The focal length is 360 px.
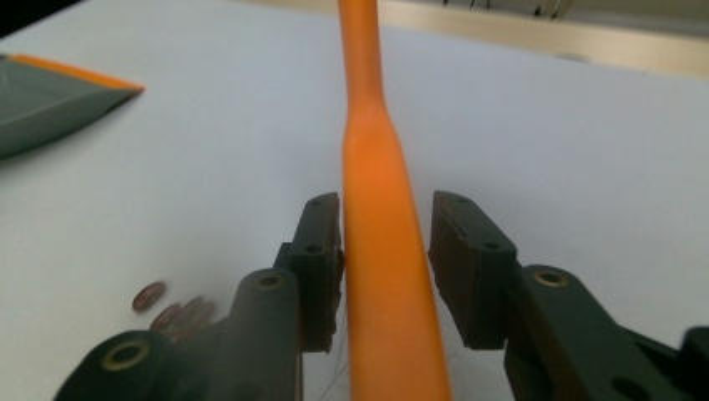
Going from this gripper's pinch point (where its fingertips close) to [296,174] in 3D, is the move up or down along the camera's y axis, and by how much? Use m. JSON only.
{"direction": "up", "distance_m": 0.021}

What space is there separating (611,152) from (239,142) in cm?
22.6

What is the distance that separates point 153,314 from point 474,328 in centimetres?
15.2

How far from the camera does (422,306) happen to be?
0.08m

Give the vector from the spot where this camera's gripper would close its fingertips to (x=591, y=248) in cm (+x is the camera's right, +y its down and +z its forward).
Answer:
(10.3, 1.6, 5.7)

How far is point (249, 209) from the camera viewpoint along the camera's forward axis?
0.20m

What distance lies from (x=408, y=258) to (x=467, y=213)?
0.02 meters

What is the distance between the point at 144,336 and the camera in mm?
60

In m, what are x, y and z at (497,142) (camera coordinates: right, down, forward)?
(0.087, -0.034, 0.219)

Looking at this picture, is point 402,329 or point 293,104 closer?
point 402,329

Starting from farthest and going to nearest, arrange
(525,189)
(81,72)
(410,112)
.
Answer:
1. (81,72)
2. (410,112)
3. (525,189)

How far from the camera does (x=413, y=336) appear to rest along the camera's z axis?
0.07 m

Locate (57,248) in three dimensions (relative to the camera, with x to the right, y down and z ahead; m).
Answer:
(-0.164, 0.027, 0.200)

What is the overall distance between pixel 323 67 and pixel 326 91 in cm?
3.3

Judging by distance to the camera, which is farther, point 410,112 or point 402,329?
point 410,112

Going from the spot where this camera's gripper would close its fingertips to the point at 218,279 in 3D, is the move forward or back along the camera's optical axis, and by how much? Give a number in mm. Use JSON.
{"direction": "forward", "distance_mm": 64}

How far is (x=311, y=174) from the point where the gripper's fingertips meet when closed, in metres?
0.11

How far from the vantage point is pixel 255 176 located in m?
0.22

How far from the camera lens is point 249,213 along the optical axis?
20.2 centimetres

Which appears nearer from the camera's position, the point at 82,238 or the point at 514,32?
the point at 82,238

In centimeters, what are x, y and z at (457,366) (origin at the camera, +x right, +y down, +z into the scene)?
(4.0, 6.5, 14.1)

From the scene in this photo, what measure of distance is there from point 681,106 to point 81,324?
0.36 metres

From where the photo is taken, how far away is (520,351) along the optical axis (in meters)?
0.07

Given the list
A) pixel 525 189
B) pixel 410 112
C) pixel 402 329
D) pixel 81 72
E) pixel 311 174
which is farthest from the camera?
pixel 81 72

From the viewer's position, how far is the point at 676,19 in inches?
42.14

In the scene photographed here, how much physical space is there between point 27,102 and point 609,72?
452 millimetres

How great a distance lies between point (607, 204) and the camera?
0.18 metres
